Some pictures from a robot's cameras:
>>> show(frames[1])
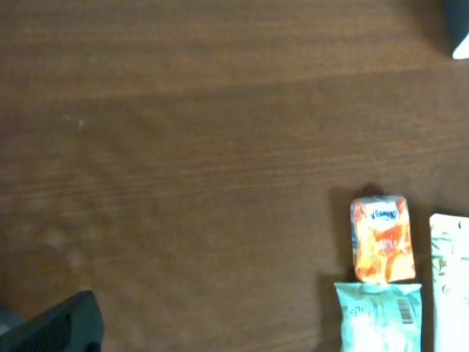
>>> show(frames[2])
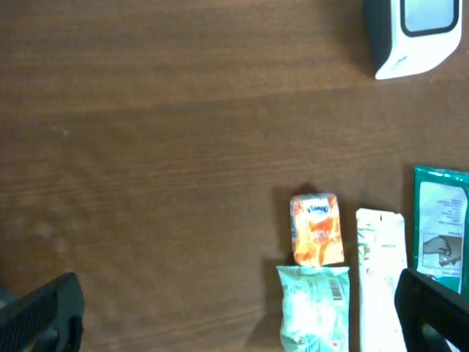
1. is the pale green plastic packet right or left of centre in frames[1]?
right
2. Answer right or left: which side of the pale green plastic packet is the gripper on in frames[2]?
left
